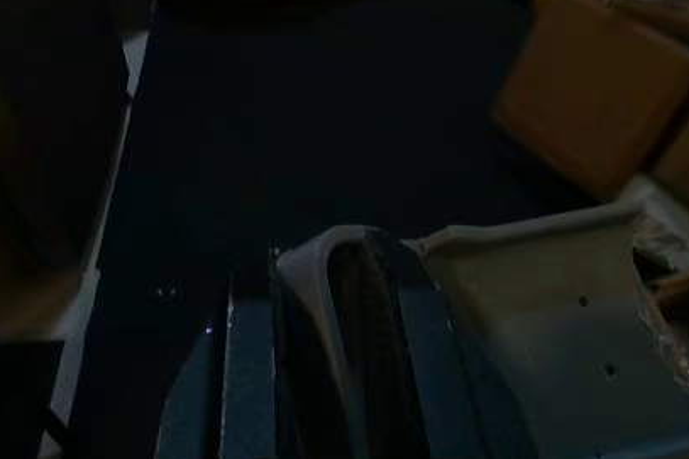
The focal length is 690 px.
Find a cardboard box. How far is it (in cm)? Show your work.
Location: (593, 94)
Edge pixels: (554, 166), (634, 23)
Apparent size = √((634 - 554)² + (166 - 23)²) = 164 px
Actual size ≈ 22.5 cm
Distance from the camera = focal length × actual size / apparent size = 690 × 22.5 / 164 = 94.7 cm
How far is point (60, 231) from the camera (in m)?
1.01
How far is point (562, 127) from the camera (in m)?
1.00
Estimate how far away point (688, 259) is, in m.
0.85
